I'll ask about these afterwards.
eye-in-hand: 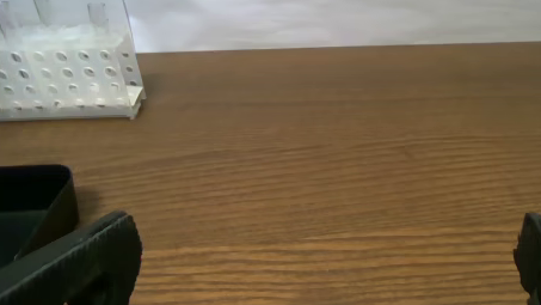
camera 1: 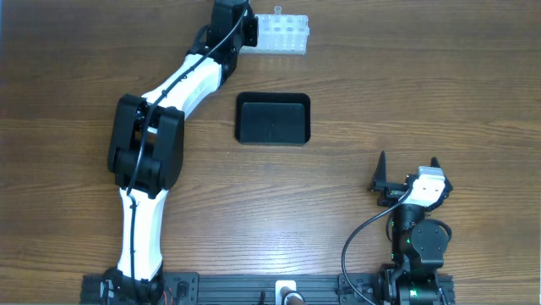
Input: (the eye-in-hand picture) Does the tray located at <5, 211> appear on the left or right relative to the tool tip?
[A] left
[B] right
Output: A
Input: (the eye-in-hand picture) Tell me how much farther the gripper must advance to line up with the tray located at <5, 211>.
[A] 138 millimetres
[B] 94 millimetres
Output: A
